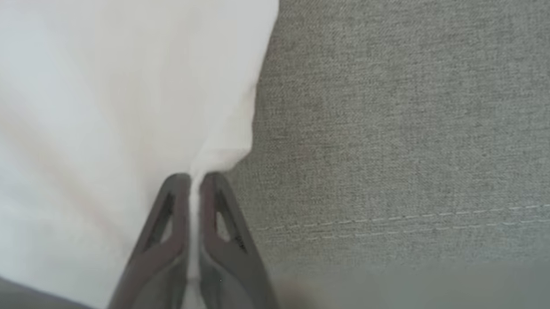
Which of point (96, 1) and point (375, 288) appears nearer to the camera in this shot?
point (96, 1)

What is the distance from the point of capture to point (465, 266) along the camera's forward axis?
0.180 m

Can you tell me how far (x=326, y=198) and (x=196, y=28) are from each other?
7.8 centimetres

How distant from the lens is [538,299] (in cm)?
19.6

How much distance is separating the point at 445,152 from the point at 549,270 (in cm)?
6.6

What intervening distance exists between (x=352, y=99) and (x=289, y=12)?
0.128 feet

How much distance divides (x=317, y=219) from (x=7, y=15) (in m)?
0.131

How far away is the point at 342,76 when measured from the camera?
16.6cm

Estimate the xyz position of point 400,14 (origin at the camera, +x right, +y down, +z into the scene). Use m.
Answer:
(0.044, -0.050, 0.166)

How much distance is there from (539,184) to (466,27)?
0.063 m

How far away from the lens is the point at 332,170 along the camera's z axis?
0.552 ft

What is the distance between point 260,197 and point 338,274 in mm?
46

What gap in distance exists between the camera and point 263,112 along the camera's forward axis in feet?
0.541

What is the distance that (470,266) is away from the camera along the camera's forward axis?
0.591 ft

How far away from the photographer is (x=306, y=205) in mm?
169

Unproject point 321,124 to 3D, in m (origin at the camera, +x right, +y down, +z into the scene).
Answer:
(0.017, -0.011, 0.167)

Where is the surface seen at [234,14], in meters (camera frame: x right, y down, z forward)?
(-0.014, -0.048, 0.153)

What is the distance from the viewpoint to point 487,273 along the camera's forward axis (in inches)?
7.15

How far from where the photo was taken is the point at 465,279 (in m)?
0.182

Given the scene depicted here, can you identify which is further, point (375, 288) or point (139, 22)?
point (375, 288)
